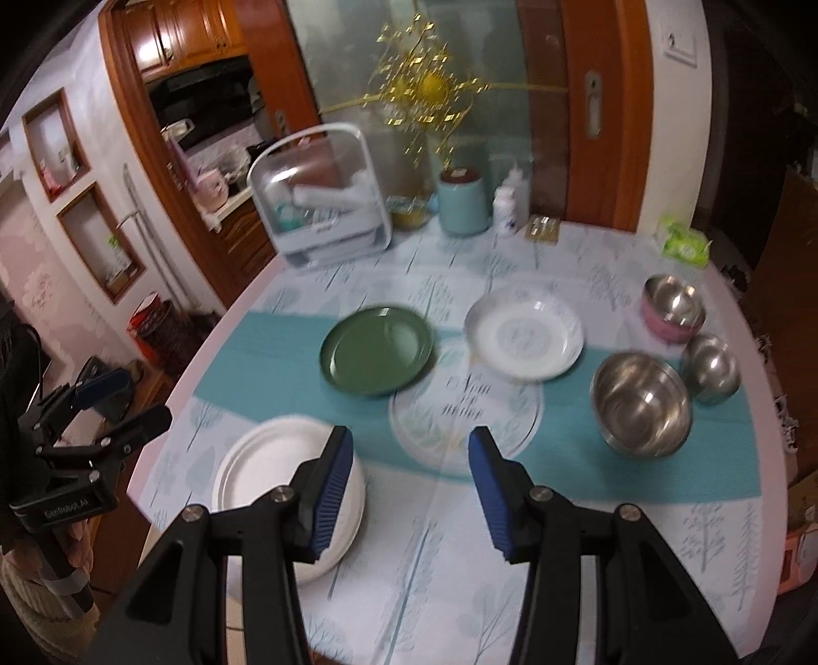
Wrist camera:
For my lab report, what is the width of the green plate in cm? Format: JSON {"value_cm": 17.6}
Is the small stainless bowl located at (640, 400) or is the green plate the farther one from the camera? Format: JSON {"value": "green plate"}
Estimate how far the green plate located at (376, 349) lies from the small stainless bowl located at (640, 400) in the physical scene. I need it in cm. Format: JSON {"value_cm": 39.7}
